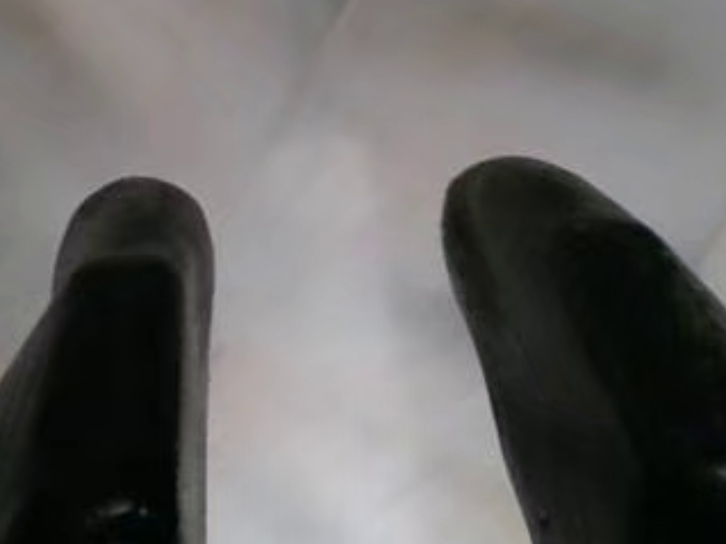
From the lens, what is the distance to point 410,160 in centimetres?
65.5

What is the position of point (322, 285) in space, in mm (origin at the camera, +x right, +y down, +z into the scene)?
(-29, 9, 641)

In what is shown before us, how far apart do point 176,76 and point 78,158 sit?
0.296ft

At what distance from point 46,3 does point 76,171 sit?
124 millimetres

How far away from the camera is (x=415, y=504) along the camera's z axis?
652mm

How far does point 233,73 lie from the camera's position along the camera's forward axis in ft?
2.08

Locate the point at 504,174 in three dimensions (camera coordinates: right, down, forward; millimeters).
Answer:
(14, -10, 97)

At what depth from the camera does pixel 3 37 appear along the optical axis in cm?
60.9

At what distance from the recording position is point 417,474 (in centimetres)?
65.2

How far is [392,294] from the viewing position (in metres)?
0.65

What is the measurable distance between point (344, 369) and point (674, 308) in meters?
0.58

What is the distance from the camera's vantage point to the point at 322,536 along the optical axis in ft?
2.11

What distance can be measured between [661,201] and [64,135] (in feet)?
1.42

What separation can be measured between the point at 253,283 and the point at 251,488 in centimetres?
14.0

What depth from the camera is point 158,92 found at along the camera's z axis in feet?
2.05

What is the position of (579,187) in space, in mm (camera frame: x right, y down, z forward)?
(20, -8, 90)

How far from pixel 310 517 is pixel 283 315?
0.459ft

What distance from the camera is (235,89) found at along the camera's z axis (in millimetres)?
634
